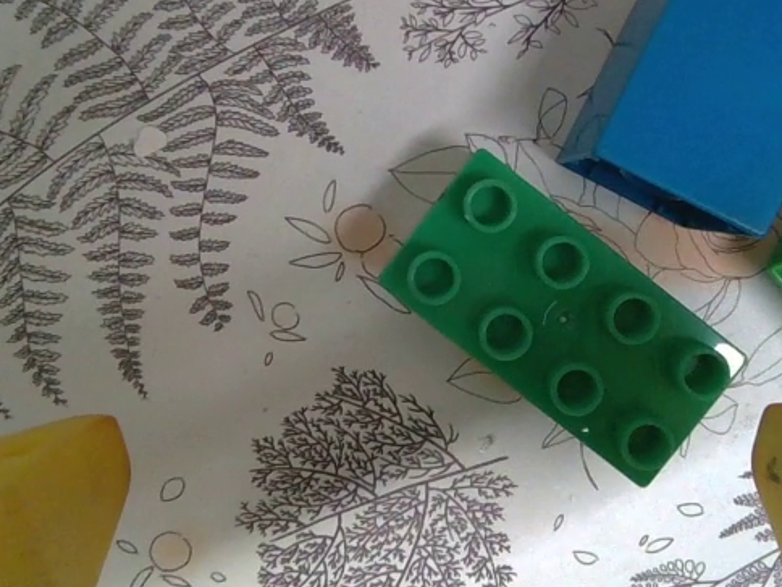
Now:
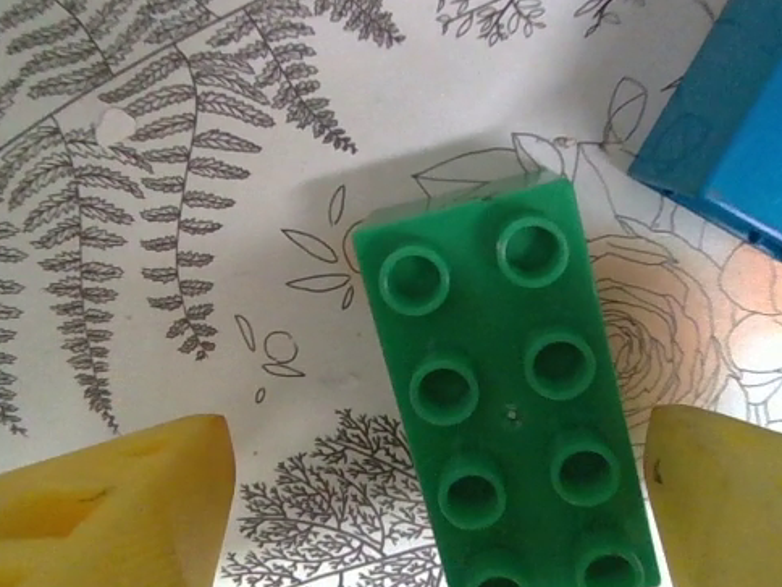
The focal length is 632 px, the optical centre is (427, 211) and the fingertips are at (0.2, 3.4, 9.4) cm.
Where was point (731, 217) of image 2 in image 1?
[623, 175]
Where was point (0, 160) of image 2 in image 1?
[55, 171]
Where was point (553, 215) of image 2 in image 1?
[501, 176]
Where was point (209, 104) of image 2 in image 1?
[226, 120]
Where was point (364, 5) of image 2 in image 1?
[347, 40]
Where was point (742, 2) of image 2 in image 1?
[629, 28]
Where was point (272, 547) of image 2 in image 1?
[279, 494]
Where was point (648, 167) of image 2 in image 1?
[569, 152]
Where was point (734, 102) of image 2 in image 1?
[617, 88]
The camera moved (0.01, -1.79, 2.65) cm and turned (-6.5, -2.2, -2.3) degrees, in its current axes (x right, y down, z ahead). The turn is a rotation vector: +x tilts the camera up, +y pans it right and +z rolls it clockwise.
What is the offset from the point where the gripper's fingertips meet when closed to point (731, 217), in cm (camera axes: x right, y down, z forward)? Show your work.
Same point in image 1: (623, 175)
Lens distortion: small
Corrected for the turn = (623, 175) rotated by (6.5, 2.2, 2.3) degrees = (655, 110)
Parallax in y = 110 − 217 = -107 px
Pixels from centre = 110 − 211 = -101 px
Depth = (focal length × move down − pixels from centre × move ahead) ÷ parallax = (632 × (-1.79) − (-101) × 2.65) ÷ (-107) = (-1131.28 − (-267.65)) ÷ (-107) = -863.63 ÷ (-107) = 8.1 cm
Right of the camera = (x − centre x) × depth ÷ focal length = (731 − 427) × 8.1 ÷ 632 = 3.9 cm
Down from the camera = (y − centre y) × depth ÷ focal length = (217 − 211) × 8.1 ÷ 632 = 0.1 cm
Offset = (right, down, depth) − fingertips = (3.9, 0.1, 8.1) − (0.2, 3.4, 9.4) = (3.7, -3.3, -1.3) cm
Is that point where the fingertips would close? no
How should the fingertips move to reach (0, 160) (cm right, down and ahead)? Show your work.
Same point in image 1: (55, 171)
Lens distortion: small
Corrected for the turn = (55, 171) rotated by (6.5, 2.2, 2.3) degrees = (85, 85)
Parallax in x = 85 − 0 = 85 px
Pixels from centre = 85 − 427 = -342 px
Depth = (focal length × move right − pixels from centre × move ahead) ÷ parallax = (632 × 0.01 − (-342) × 2.65) ÷ 85 = (6.32 − (-906.3)) ÷ 85 = 912.62 ÷ 85 = 10.7 cm
Right of the camera = (x − centre x) × depth ÷ focal length = (0 − 427) × 10.7 ÷ 632 = -7.2 cm
Down from the camera = (y − centre y) × depth ÷ focal length = (160 − 211) × 10.7 ÷ 632 = -0.9 cm
Offset = (right, down, depth) − fingertips = (-7.2, -0.9, 10.7) − (0.2, 3.4, 9.4) = (-7.4, -4.3, 1.3) cm
Is that point where the fingertips would close? no
